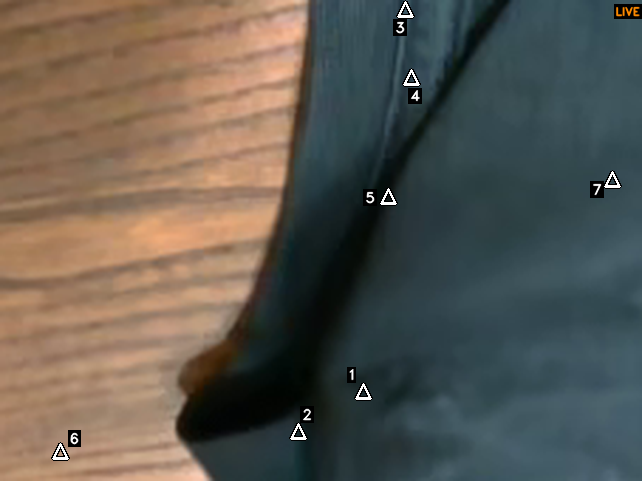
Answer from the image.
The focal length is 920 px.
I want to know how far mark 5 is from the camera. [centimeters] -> 16.6
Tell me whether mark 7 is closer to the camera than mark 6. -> Yes.
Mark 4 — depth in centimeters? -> 15.7
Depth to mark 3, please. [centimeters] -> 15.2
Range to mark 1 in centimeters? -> 18.2
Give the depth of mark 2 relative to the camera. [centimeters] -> 18.6
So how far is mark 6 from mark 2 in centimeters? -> 4.7
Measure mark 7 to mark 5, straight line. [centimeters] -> 4.1
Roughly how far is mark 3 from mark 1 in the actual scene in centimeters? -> 7.4
